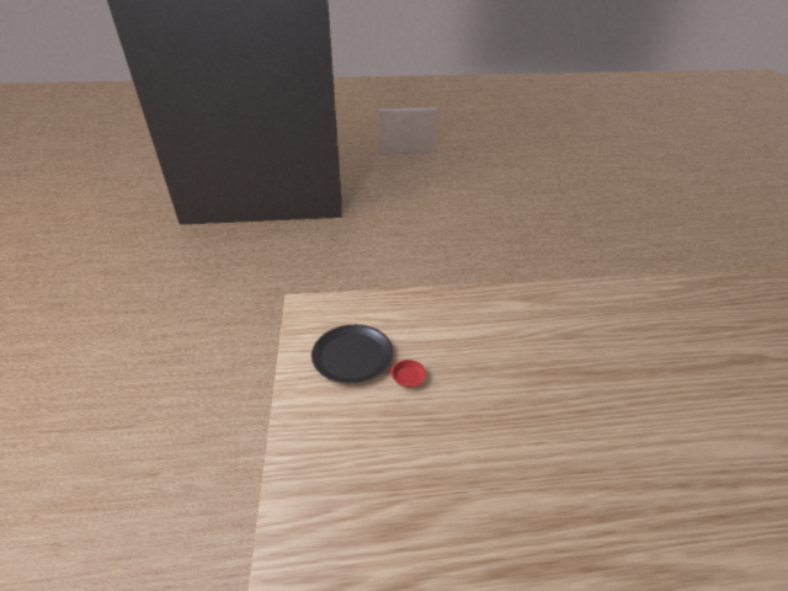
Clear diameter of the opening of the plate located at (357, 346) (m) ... 0.13
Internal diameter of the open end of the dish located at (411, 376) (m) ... 0.05
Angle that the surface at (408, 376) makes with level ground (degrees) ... 1
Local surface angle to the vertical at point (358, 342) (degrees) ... 90
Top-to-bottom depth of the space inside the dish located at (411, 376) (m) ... 0.01
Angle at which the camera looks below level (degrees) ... 39
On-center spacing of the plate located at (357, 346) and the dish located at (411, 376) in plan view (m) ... 0.10
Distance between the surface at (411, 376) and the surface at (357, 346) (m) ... 0.11
